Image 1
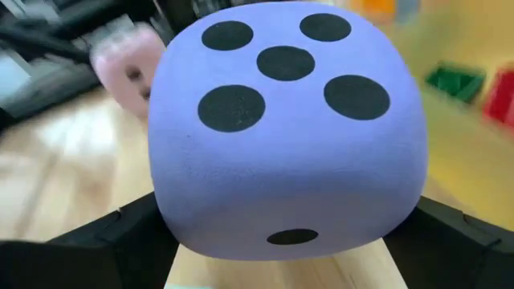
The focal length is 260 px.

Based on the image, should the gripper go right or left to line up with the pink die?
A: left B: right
A
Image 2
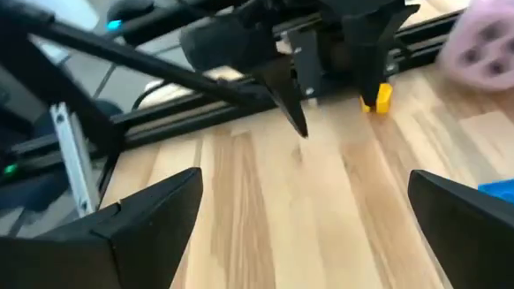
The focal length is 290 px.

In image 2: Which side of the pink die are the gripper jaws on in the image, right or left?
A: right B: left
B
